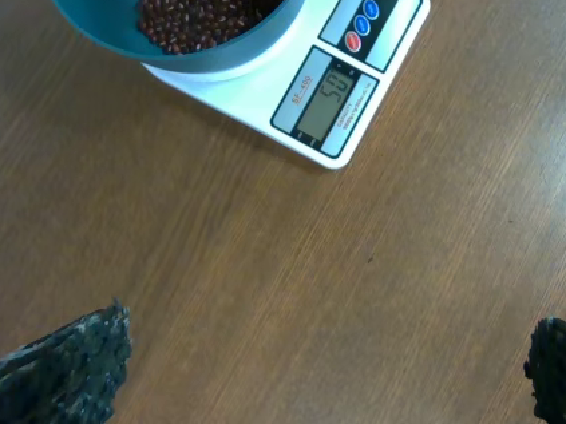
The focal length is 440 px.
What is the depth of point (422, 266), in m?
0.311
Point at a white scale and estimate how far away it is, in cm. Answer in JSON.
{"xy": [304, 94], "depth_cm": 31.5}
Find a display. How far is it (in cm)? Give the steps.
Location: (337, 83)
Edges: (309, 134), (343, 73)
Apparent size = √((343 - 309)² + (134 - 73)²) = 70 px
True size ≈ 5.1 cm
Depth = focal length × true size / apparent size = 440 × 5.1 / 70 = 32.1 cm
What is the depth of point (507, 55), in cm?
33.4
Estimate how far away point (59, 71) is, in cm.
35.1
